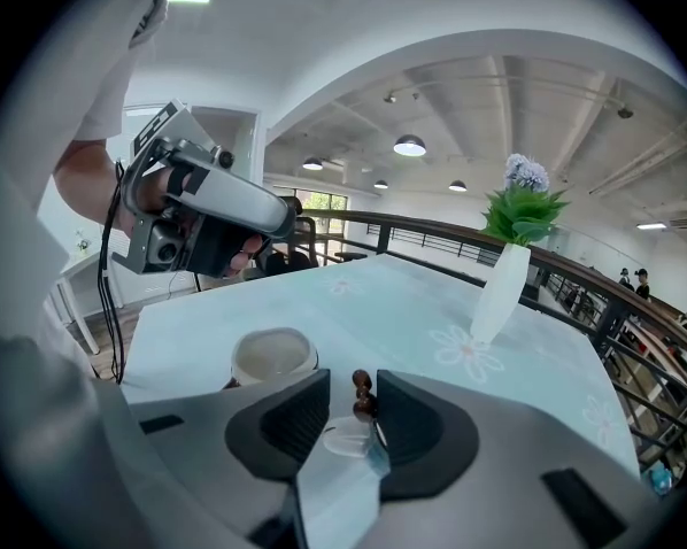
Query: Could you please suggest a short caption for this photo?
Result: Gripper's view of a table by a railing
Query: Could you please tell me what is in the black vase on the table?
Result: The vase is white; it holds flowers and leaves.
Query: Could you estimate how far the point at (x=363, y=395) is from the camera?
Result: about 3.7 in
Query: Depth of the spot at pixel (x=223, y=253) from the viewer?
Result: about 5.6 in
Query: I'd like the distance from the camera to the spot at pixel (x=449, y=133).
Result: about 120.3 in
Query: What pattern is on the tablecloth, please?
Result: Outlined flowers
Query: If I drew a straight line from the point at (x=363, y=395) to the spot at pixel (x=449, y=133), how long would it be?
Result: about 202.8 in
